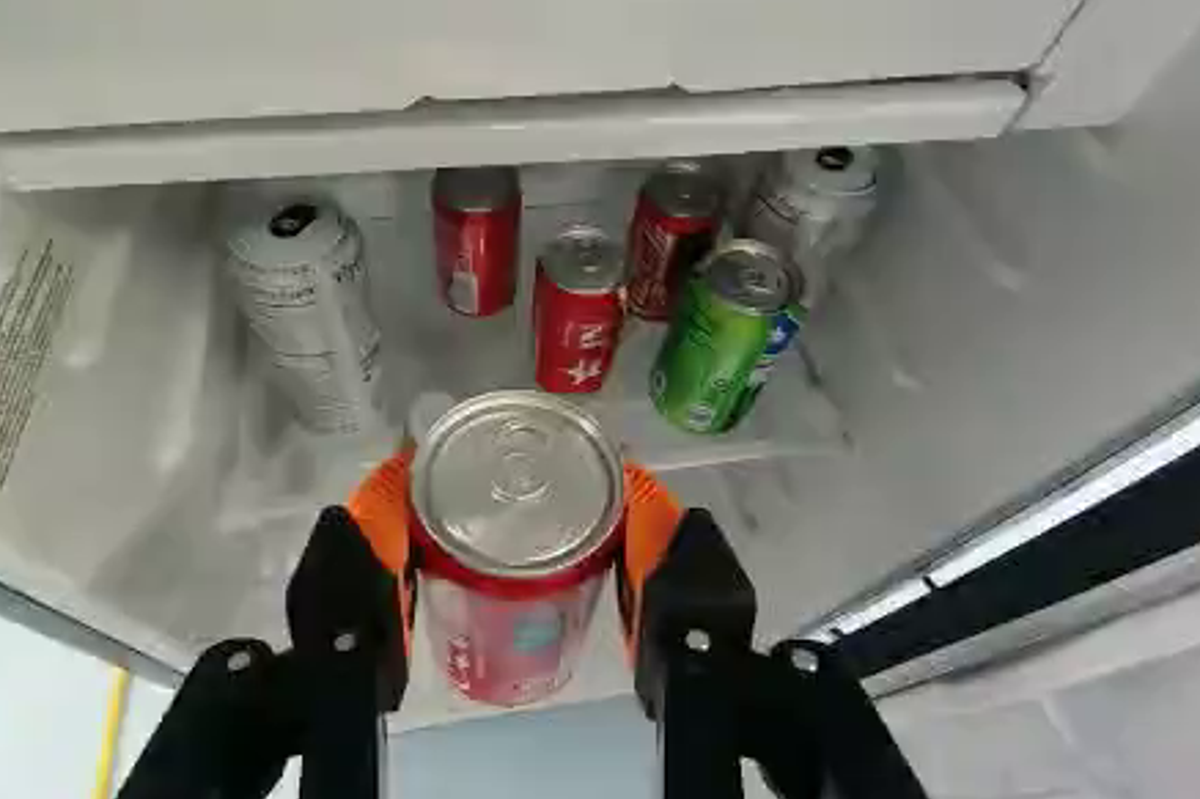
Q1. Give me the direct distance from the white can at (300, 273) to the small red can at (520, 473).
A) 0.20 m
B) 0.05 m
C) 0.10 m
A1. A)

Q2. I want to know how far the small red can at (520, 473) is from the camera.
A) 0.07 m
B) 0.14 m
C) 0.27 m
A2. B)

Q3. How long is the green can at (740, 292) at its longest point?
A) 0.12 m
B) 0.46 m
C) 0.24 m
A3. A)

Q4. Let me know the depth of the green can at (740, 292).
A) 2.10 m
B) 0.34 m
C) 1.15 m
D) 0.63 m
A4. B)

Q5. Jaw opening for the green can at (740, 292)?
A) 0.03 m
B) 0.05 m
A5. B)

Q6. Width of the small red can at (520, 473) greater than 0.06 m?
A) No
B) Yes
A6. A)

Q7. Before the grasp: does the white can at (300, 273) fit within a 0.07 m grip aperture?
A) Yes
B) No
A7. A)

